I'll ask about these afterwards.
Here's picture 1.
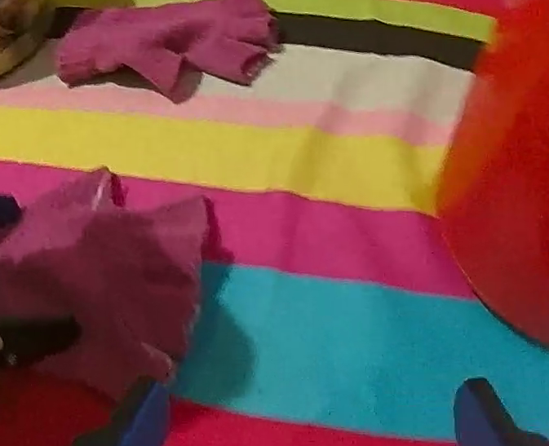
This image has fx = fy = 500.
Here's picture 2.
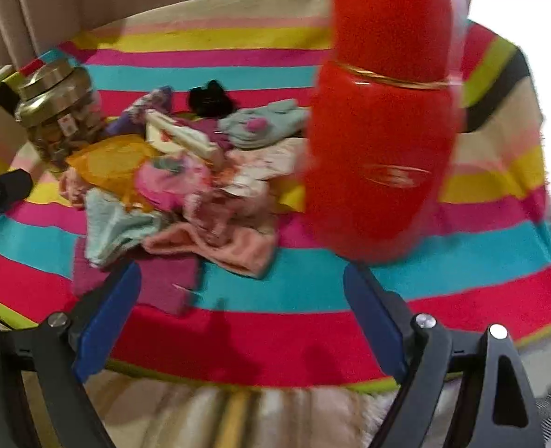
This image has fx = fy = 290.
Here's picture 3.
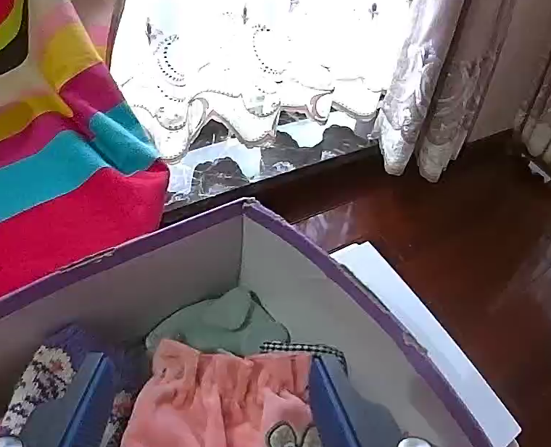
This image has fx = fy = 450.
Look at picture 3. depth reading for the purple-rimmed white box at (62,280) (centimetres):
23.6
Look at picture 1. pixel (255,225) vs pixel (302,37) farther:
pixel (302,37)
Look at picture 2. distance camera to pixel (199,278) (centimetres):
25.9
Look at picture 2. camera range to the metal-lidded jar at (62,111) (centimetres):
28.5
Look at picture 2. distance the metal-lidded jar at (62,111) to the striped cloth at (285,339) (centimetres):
38.5
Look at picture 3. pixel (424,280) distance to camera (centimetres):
110.6
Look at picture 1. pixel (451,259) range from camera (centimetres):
21.8
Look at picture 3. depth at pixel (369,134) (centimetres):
128.5
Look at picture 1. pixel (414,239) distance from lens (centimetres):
22.6
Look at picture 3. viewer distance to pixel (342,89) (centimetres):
118.9
